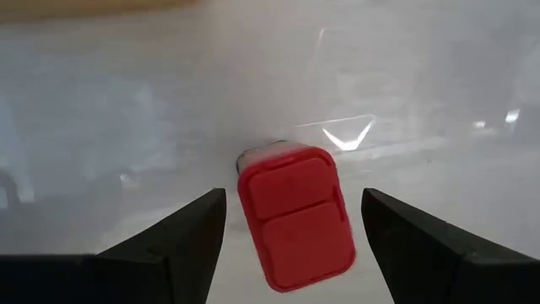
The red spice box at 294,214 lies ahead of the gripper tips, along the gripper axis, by 1 cm.
